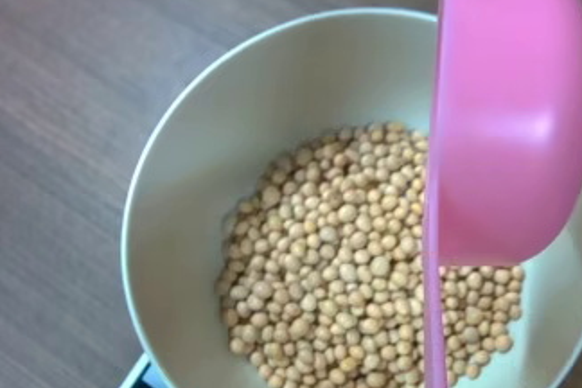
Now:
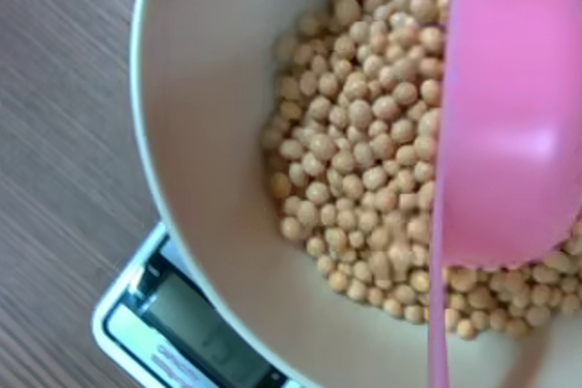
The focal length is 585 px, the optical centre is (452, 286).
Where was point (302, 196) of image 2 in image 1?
[247, 323]
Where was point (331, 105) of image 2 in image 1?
[266, 259]
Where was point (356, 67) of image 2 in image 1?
[284, 232]
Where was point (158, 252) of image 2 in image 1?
[141, 378]
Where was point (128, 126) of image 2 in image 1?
[117, 286]
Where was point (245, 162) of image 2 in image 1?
[203, 303]
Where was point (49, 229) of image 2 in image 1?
[53, 371]
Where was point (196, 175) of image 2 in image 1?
[168, 315]
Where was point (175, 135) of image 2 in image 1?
[152, 290]
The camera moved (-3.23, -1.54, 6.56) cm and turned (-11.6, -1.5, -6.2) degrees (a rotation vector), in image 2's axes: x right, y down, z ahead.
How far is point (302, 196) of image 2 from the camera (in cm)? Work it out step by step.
In image 1: (247, 323)
Lens distortion: small
With the camera's turn undone = (247, 323) rotated by (11.6, 1.5, 6.2) degrees = (265, 183)
Shift in x = 265 - 302 = -37 px
Pixels from centre = 265 - 452 = -187 px
Depth = (focal length * move right - pixels from centre * move ahead) / shift = (585 * (-3.23) - (-187) * 6.56) / (-37) = (-1889.55 - (-1226.72)) / (-37) = -662.83 / (-37) = 17.9 cm
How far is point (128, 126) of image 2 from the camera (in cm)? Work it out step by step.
In image 1: (117, 286)
Lens distortion: small
With the camera's turn undone = (117, 286) rotated by (11.6, 1.5, 6.2) degrees = (137, 131)
Shift in x = 137 - 128 = 9 px, too small to triangulate
Estimated depth ≈ 22.9 cm
